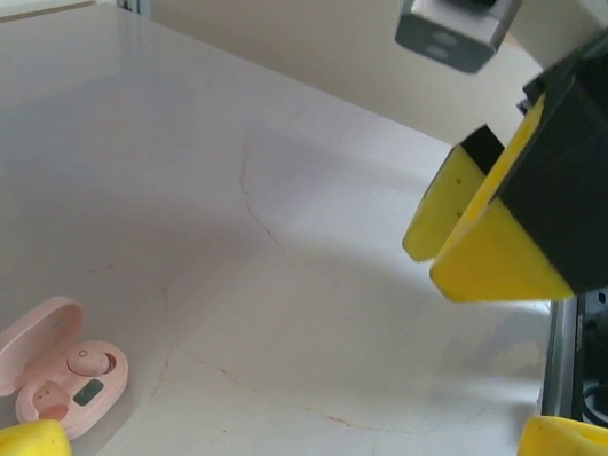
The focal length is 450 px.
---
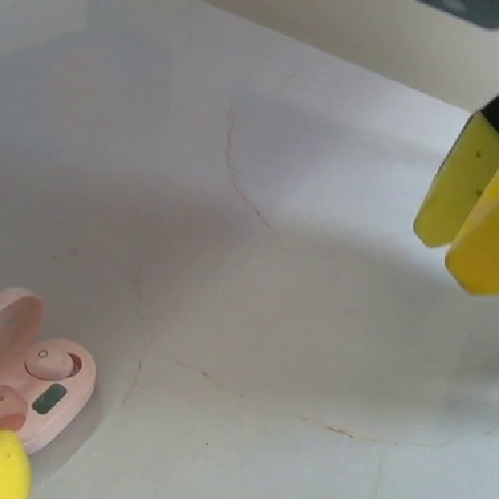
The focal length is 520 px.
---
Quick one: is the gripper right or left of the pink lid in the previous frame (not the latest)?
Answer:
Right
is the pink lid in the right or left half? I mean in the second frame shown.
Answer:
Left
